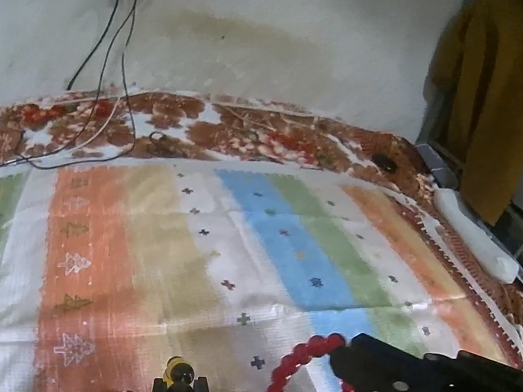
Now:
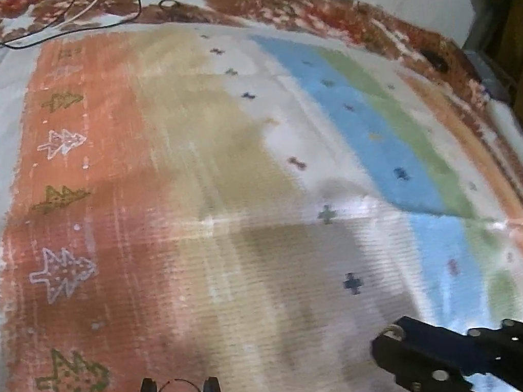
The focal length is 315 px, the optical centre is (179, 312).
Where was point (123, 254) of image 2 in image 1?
[111, 342]
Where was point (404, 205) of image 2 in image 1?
[311, 306]
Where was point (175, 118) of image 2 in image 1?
[150, 252]
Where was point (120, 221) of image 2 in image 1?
[111, 322]
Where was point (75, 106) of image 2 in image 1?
[83, 235]
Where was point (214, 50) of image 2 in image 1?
[185, 189]
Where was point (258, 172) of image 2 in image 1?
[200, 293]
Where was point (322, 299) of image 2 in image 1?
[233, 372]
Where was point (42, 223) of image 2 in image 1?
[63, 317]
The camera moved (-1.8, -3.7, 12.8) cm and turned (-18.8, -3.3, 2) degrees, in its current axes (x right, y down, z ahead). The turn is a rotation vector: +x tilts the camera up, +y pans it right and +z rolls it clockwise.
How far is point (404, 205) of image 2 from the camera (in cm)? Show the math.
Match in image 1: (311, 306)
Lens distortion: too large to triangulate
Depth by eye ≈ 23.0 cm
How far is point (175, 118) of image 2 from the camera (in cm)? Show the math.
Match in image 1: (150, 252)
Lens distortion: too large to triangulate
Depth by eye ≈ 24.3 cm
